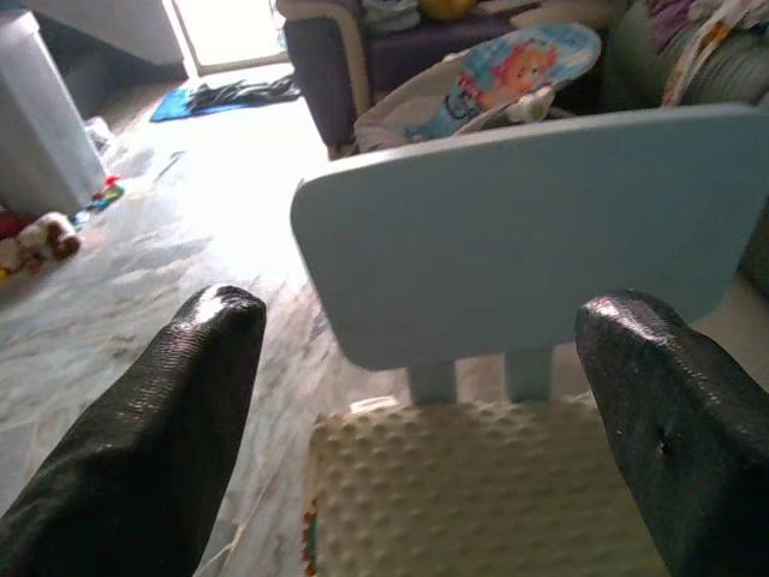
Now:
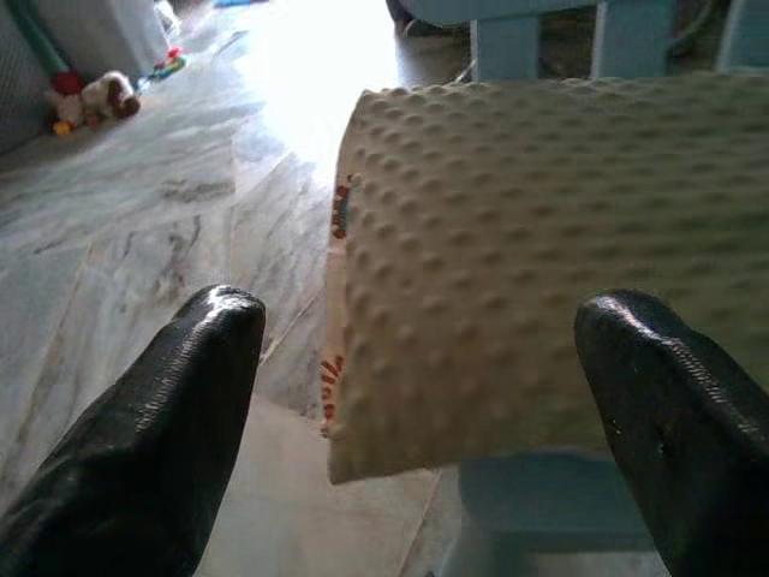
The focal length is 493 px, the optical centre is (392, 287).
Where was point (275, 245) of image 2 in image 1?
hidden
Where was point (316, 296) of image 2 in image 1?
[276, 470]
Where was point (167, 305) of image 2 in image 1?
hidden
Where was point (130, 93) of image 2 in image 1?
[70, 232]
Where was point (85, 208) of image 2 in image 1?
[31, 373]
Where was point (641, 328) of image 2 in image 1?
on the gripper
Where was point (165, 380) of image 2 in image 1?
on the gripper
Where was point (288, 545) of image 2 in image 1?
out of view
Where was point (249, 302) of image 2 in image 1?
on the gripper
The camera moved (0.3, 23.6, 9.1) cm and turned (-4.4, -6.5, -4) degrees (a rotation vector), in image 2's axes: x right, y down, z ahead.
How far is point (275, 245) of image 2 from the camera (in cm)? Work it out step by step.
Match in image 1: hidden, so can't triangulate
Estimated depth: about 94.3 cm
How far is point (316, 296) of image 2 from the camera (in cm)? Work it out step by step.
Match in image 1: (276, 470)
Lens distortion: small
Corrected for the turn = (276, 470) rotated by (4.4, 6.5, 4) degrees = (325, 419)
Parallax in y = 419 - 296 = 123 px
Pixels from centre = 419 - 287 = 132 px
Depth = (focal length * move down - pixels from centre * move ahead) / parallax = (493 * 23.6 - 132 * 9.1) / 123 = (11634.8 - 1201.2) / 123 = 10433.6 / 123 = 84.8 cm
